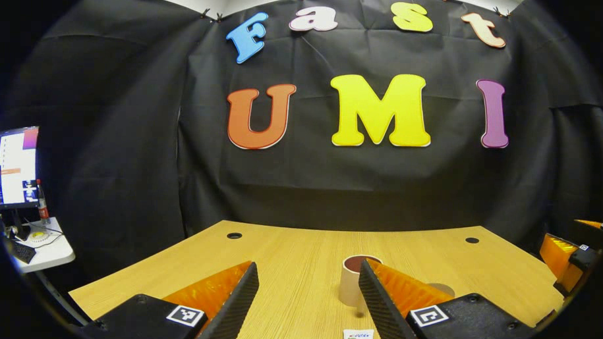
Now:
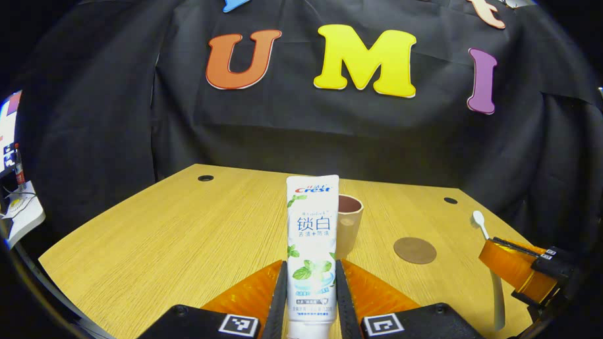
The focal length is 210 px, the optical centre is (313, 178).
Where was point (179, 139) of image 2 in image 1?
[207, 198]
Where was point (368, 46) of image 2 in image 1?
[380, 96]
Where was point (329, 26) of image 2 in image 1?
[341, 77]
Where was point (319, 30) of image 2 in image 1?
[332, 83]
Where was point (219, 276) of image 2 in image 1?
[254, 331]
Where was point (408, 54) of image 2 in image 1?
[419, 99]
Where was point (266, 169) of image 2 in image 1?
[292, 226]
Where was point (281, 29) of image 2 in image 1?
[295, 83]
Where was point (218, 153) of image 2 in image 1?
[245, 212]
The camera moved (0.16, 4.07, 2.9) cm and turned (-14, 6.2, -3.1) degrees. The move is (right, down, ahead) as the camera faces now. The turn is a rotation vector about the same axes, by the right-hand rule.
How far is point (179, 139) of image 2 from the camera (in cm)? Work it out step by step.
Match in image 1: (207, 198)
Lens distortion: too large to triangulate
Estimated depth ≈ 66.9 cm
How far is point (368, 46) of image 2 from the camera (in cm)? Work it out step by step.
Match in image 1: (380, 96)
Lens distortion: too large to triangulate
Estimated depth ≈ 55.0 cm
